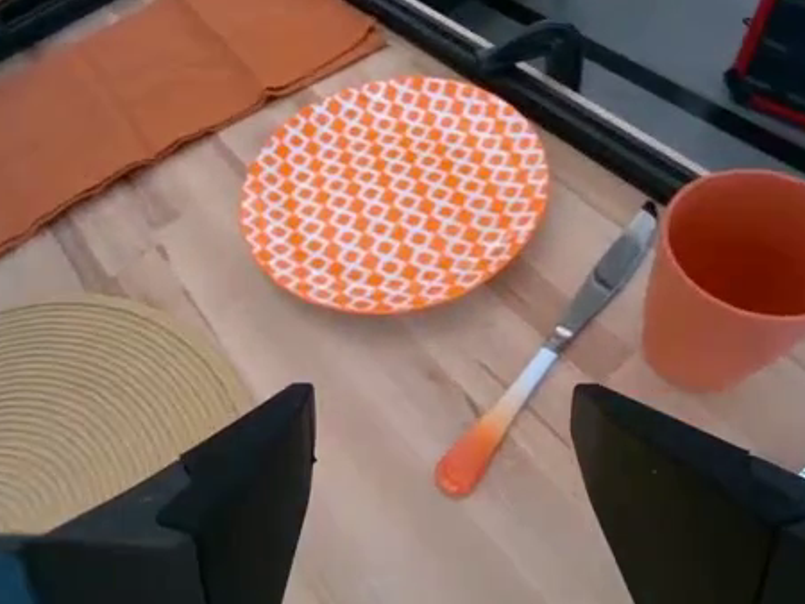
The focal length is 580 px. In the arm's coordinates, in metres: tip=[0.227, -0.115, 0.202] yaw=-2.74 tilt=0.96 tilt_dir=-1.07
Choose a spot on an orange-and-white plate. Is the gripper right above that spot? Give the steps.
Orange-and-white plate: pixel (396, 190)
Spot straight below the gripper: (477, 589)
Gap right in the image ≈ -0.037 m
Gap up in the image ≈ 0.257 m
Image right, in the arm's axes = (cos(yaw), sin(yaw)) = (cos(-2.74), sin(-2.74)) = (-0.920, -0.391)
Image up, in the arm's axes = (-sin(yaw), cos(yaw)) = (0.391, -0.920)
Move = gap right × image right + gap up × image up = -0.037 × (-0.920, -0.391) + 0.257 × (0.391, -0.920) = (0.135, -0.222) m
Target = tip + move = (0.227, -0.115) + (0.135, -0.222) = (0.362, -0.337) m
Distance to move = √(0.135² + (-0.222)²) = 0.260 m
Lined up (within 0.02 m)? 0.260 ≥ 0.02, so no
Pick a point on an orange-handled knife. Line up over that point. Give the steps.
Orange-handled knife: pixel (537, 370)
Spot straight below the gripper: (477, 589)
Gap right in the image ≈ 0.042 m
Gap up in the image ≈ 0.112 m
Image right, in the arm's axes = (cos(yaw), sin(yaw)) = (cos(-2.74), sin(-2.74)) = (-0.920, -0.391)
Image up, in the arm's axes = (-sin(yaw), cos(yaw)) = (0.391, -0.920)
Move = gap right × image right + gap up × image up = 0.042 × (-0.920, -0.391) + 0.112 × (0.391, -0.920) = (0.005, -0.119) m
Target = tip + move = (0.227, -0.115) + (0.005, -0.119) = (0.232, -0.234) m
Distance to move = √(0.005² + (-0.119)²) = 0.119 m
Lined up before moving (within 0.02 m)? 0.119 ≥ 0.02, so no
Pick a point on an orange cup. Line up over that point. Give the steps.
Orange cup: pixel (754, 276)
Spot straight below the gripper: (477, 589)
Gap right in the image ≈ 0.148 m
Gap up in the image ≈ 0.132 m
Image right, in the arm's axes = (cos(yaw), sin(yaw)) = (cos(-2.74), sin(-2.74)) = (-0.920, -0.391)
Image up, in the arm's axes = (-sin(yaw), cos(yaw)) = (0.391, -0.920)
Move = gap right × image right + gap up × image up = 0.148 × (-0.920, -0.391) + 0.132 × (0.391, -0.920) = (-0.085, -0.179) m
Target = tip + move = (0.227, -0.115) + (-0.085, -0.179) = (0.142, -0.294) m
Distance to move = √((-0.085)² + (-0.179)²) = 0.198 m
Lined up before moving (within 0.02 m)? 0.198 ≥ 0.02, so no
